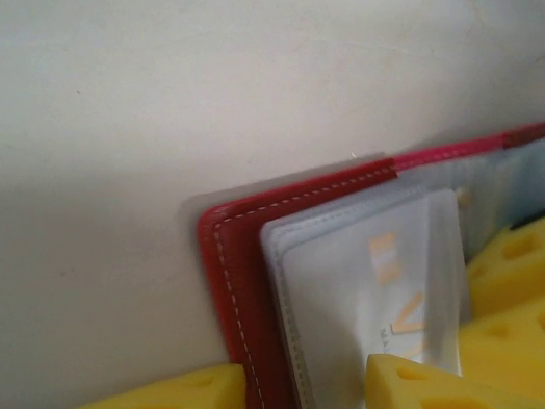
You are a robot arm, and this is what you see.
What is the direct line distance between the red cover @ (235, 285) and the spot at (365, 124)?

5.2 cm

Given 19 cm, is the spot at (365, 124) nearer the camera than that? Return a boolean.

True

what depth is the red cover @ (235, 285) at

8.1 cm

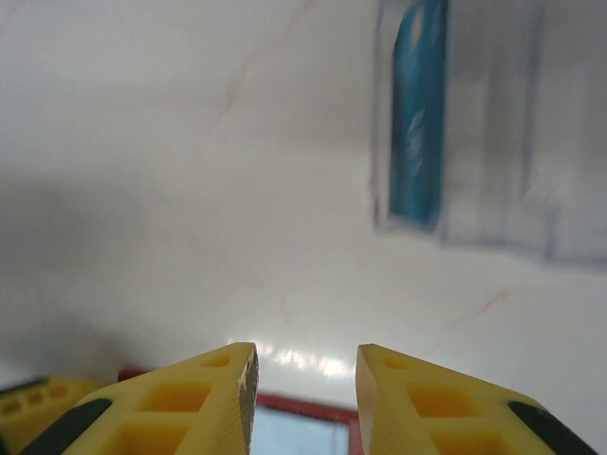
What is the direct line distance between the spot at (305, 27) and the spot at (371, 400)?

16.8 cm

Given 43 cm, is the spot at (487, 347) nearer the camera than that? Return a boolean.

True

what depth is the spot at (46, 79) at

22.7 cm

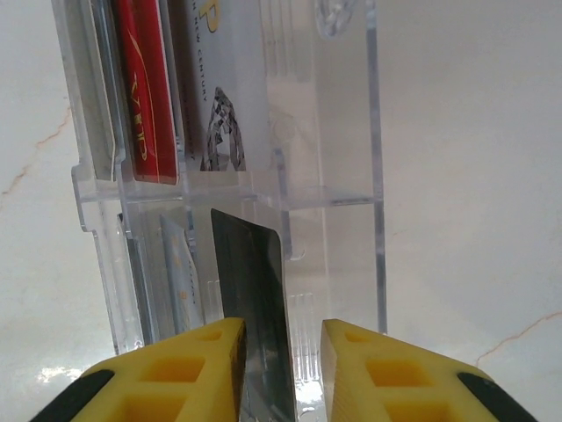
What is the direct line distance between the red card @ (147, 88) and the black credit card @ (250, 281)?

6.7 cm

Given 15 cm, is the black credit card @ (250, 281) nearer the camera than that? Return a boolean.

True

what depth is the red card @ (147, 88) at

10.6 cm

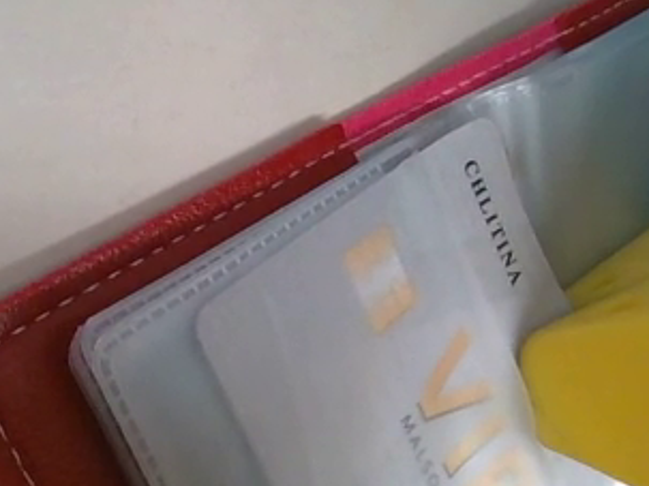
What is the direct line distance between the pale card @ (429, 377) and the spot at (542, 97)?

4.8 cm

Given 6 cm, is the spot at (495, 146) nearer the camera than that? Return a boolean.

False

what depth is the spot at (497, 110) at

12.3 cm

